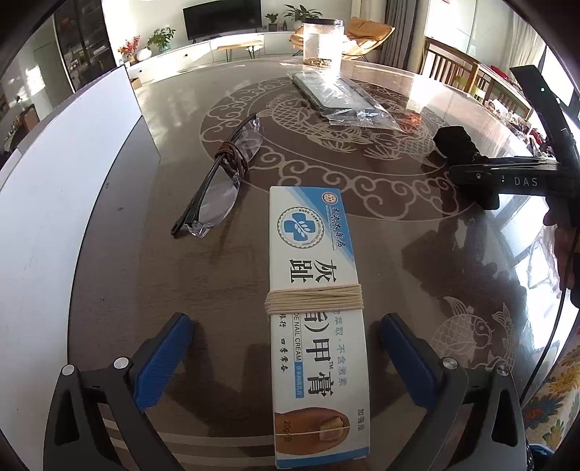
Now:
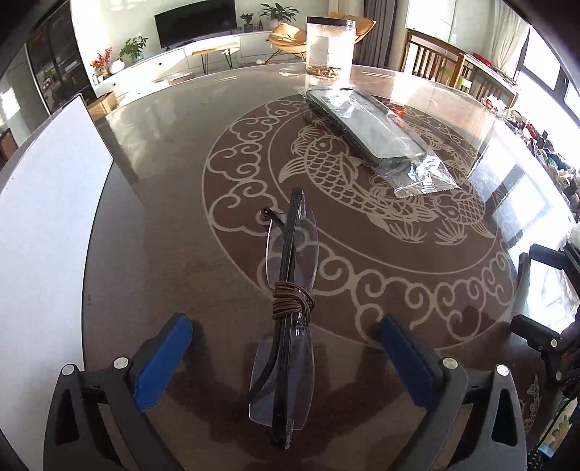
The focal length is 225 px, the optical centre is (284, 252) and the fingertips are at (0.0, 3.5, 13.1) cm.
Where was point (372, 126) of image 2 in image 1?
[333, 91]
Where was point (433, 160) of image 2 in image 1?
[381, 113]
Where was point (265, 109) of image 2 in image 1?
[257, 85]
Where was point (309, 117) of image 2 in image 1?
[289, 89]
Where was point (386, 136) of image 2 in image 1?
[341, 97]
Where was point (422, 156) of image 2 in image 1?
[369, 109]
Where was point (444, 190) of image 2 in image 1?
[383, 128]
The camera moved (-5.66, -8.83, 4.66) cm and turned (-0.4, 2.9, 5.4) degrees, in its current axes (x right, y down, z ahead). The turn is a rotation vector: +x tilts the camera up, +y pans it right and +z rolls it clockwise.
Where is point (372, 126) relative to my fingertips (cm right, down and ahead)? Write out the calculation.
Same point in image 1: (333, 91)
Lens distortion: too large to triangulate
Estimated depth ≈ 18.7 cm
Right of the camera ≈ 8.9 cm
Down from the camera ≈ -12.7 cm
From the fingertips = (right, down, depth) - fingertips = (8.9, -12.7, 18.7) - (0.0, 3.5, 13.1) = (8.9, -16.2, 5.6) cm
Would the fingertips close on that exact spot? no
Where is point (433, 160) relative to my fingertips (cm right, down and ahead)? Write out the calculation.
Same point in image 1: (381, 113)
Lens distortion: too large to triangulate
Estimated depth ≈ 16.9 cm
Right of the camera ≈ 14.5 cm
Down from the camera ≈ -9.0 cm
From the fingertips = (right, down, depth) - fingertips = (14.5, -9.0, 16.9) - (0.0, 3.5, 13.1) = (14.5, -12.5, 3.8) cm
Would the fingertips close on that exact spot? no
